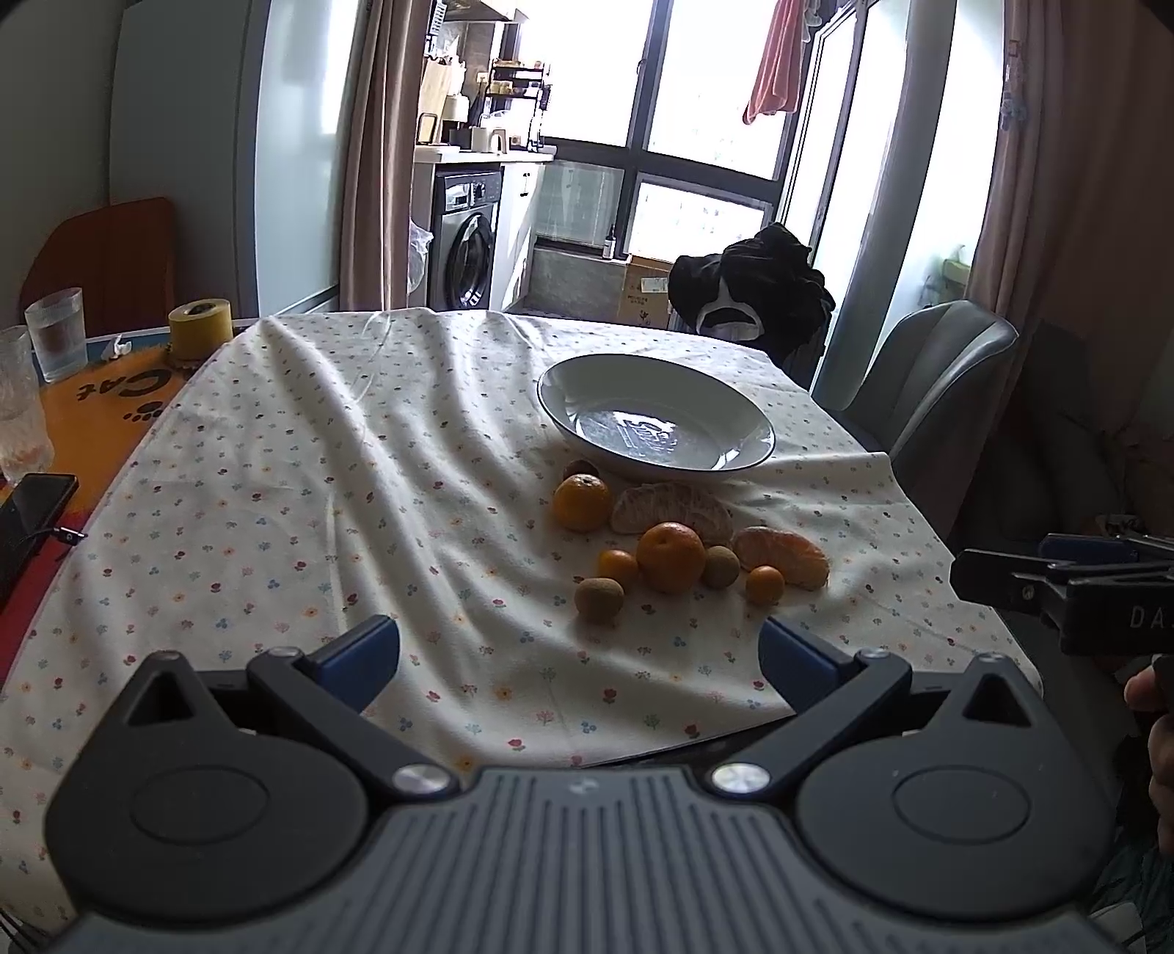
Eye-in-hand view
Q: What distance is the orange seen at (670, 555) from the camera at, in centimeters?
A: 31.7 centimeters
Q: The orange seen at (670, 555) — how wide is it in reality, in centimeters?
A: 4.0 centimeters
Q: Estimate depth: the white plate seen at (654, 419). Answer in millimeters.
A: 505 millimeters
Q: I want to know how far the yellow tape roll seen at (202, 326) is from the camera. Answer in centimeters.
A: 48.5 centimeters
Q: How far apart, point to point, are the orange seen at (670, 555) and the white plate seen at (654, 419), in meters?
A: 0.216 meters
